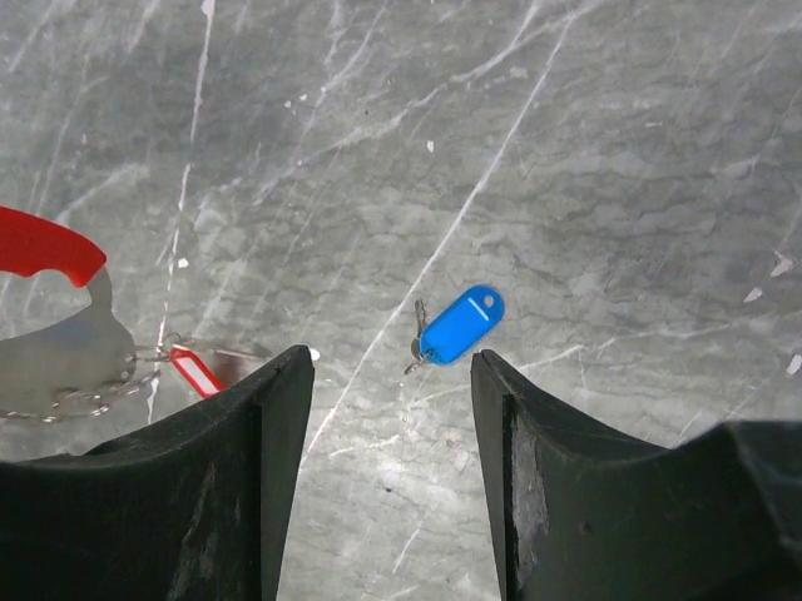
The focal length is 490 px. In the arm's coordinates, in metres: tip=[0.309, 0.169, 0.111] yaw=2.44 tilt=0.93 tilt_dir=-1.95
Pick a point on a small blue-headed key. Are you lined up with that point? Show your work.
Small blue-headed key: at (441, 341)
Spot straight below the gripper: (482, 328)
Gap right in the picture ≈ -0.021 m
Gap up in the picture ≈ -0.008 m
Picture right, in the arm's axes = (cos(yaw), sin(yaw)) = (cos(2.44), sin(2.44)) = (-0.764, 0.645)
Picture up, in the arm's axes = (-sin(yaw), cos(yaw)) = (-0.645, -0.764)
Move = gap right * picture right + gap up * picture up = -0.021 * (-0.764, 0.645) + (-0.008) * (-0.645, -0.764) = (0.021, -0.007) m
Target = tip + move = (0.309, 0.169) + (0.021, -0.007) = (0.330, 0.162) m
Length of the move = sqrt(0.021^2 + (-0.007)^2) = 0.022 m
Lined up (within 0.02 m)? 0.022 >= 0.02, so no
